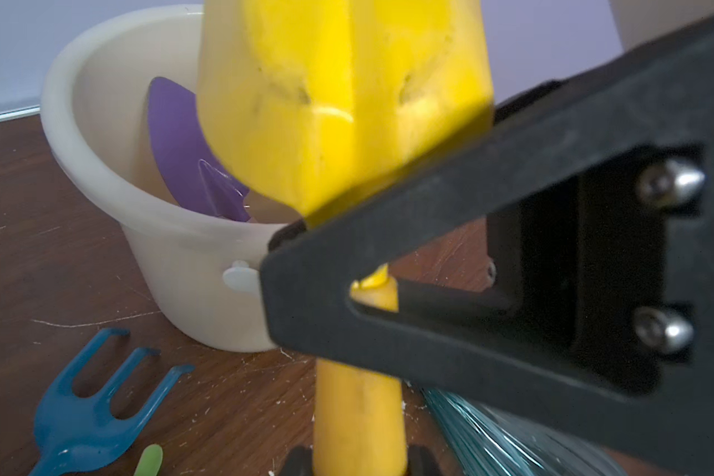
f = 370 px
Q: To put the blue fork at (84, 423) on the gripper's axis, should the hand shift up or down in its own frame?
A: Down
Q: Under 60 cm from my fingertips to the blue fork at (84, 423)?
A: Yes
